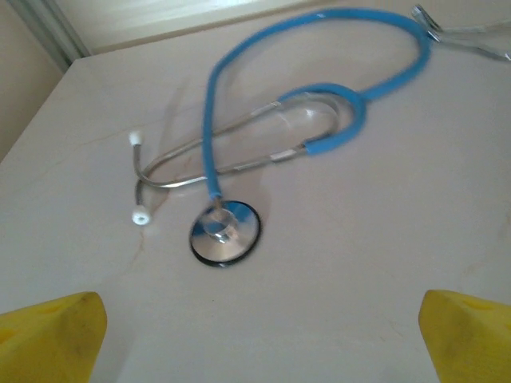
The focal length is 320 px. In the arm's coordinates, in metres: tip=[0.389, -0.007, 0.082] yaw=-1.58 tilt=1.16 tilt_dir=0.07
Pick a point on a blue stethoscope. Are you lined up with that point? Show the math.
Blue stethoscope: at (226, 230)
Where the gripper would land, going straight down: (291, 360)
Gap right in the picture ~ -0.033 m
Gap up in the picture ~ 0.069 m
Picture right, in the arm's axes = (cos(yaw), sin(yaw)) = (cos(-1.58), sin(-1.58)) = (-0.009, -1.000)
Picture up, in the arm's axes = (-sin(yaw), cos(yaw)) = (1.000, -0.009)
Move = gap right * picture right + gap up * picture up = -0.033 * (-0.009, -1.000) + 0.069 * (1.000, -0.009) = (0.069, 0.032) m
Target = tip + move = (0.389, -0.007) + (0.069, 0.032) = (0.458, 0.025) m
Distance to move = sqrt(0.069**2 + 0.032**2) = 0.076 m
Lined up (within 0.02 m)? 0.076 >= 0.02, so no
